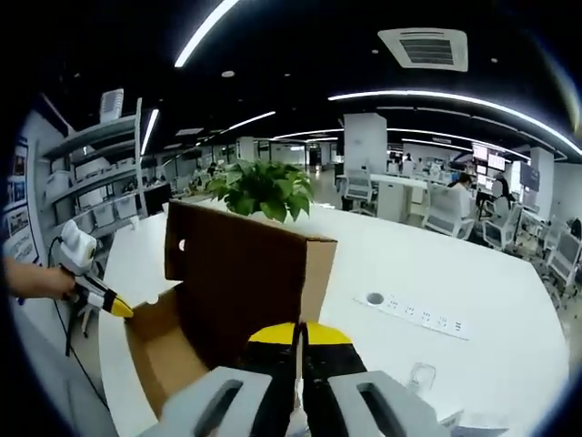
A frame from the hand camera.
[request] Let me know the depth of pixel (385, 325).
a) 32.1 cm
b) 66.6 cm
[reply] a)
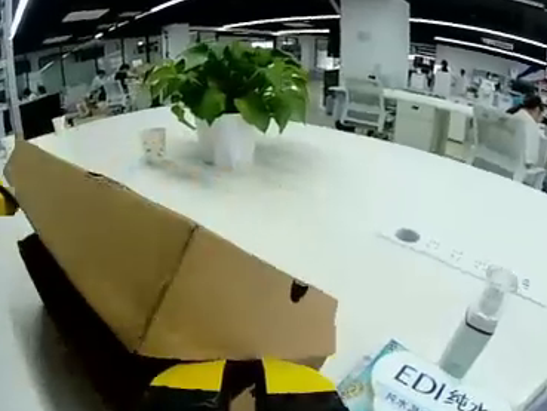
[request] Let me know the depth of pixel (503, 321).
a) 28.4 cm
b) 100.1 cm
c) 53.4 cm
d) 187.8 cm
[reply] a)
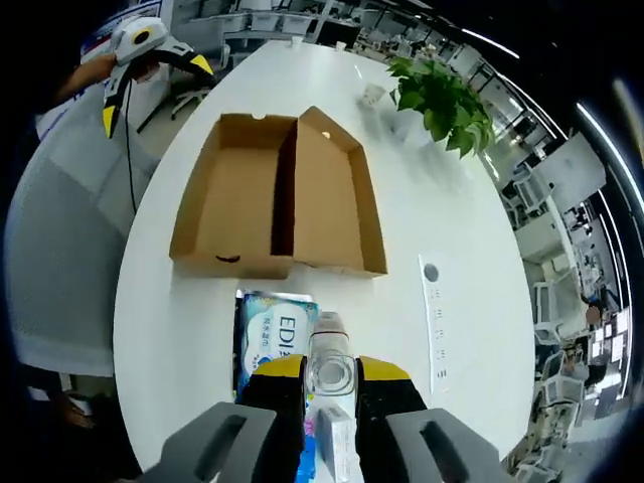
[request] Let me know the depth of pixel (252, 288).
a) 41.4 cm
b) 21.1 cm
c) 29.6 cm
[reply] c)
